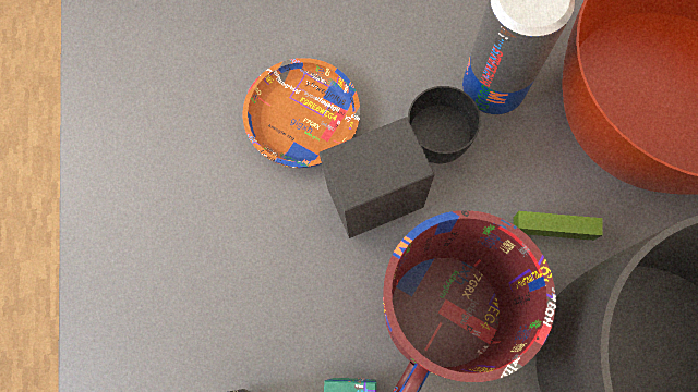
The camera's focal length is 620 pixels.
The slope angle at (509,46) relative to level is 90°.
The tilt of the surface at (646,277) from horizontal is 0°.
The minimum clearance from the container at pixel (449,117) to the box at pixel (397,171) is 0.4 inches.
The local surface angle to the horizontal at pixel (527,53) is 90°.
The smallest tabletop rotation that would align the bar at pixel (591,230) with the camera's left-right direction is 6°.
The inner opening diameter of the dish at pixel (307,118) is 3.4 inches.
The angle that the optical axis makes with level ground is 75°.
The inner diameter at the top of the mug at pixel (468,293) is 3.5 inches.
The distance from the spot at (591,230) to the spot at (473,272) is 3.7 inches.
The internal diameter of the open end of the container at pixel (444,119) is 2.1 inches.
